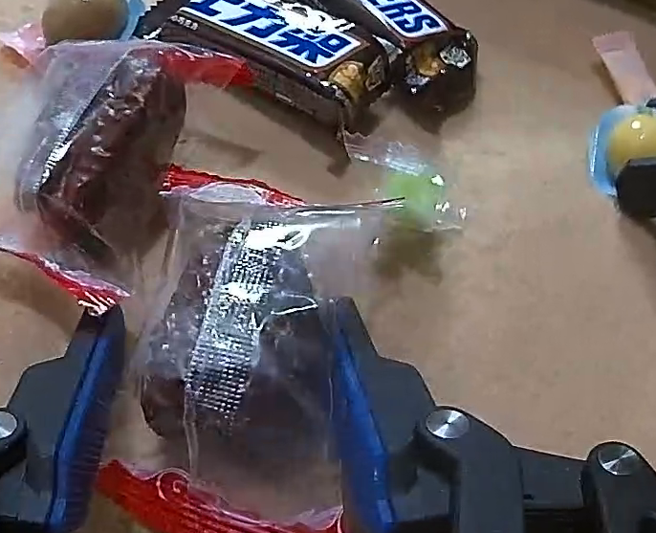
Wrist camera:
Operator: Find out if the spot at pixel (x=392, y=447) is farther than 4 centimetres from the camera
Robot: Yes.
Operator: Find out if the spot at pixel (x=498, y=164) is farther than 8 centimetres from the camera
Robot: Yes.
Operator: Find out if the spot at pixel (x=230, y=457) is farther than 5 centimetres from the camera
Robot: Yes.
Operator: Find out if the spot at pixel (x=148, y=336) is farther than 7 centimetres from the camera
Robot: Yes.
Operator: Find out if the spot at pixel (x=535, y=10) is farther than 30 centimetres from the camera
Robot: No.
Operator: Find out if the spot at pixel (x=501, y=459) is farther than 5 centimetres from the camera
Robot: Yes.
